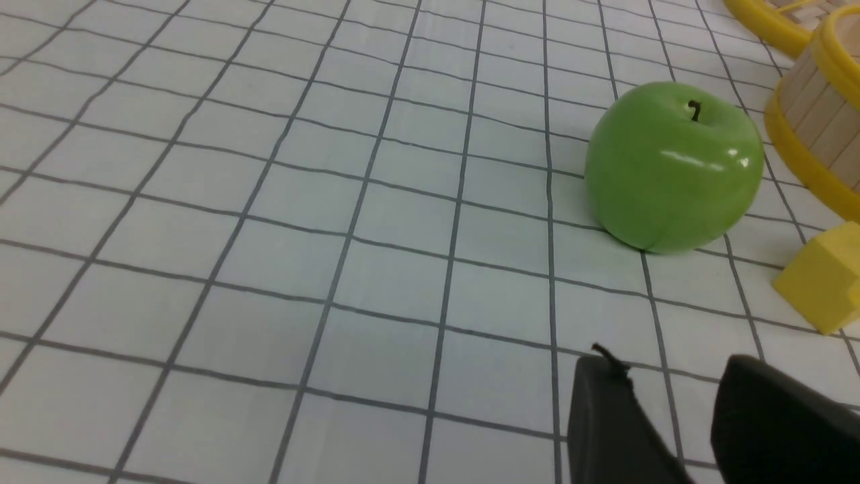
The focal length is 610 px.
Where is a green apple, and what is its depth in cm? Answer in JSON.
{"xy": [676, 152], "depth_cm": 25.9}
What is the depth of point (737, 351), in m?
0.27
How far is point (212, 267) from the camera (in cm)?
24.8
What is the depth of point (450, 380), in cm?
23.3
